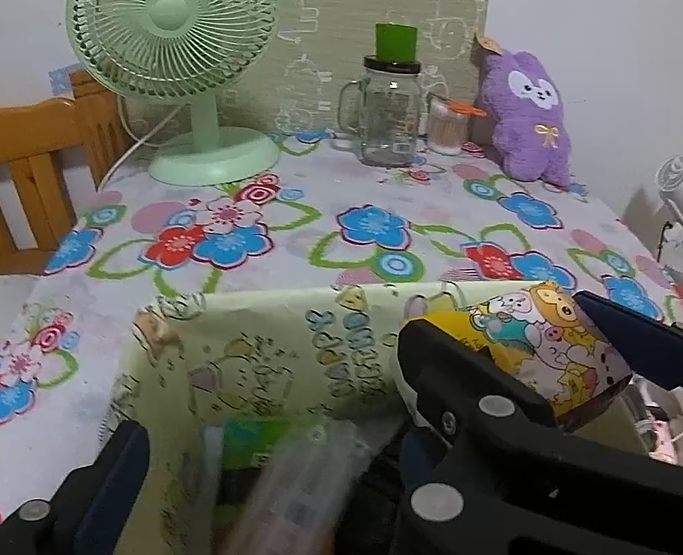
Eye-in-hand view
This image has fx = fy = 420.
Give the pixel coordinates of the box. It may not be in the frame, in which case answer 'null'. (x=255, y=332)
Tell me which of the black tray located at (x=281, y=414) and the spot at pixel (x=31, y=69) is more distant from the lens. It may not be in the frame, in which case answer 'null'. null
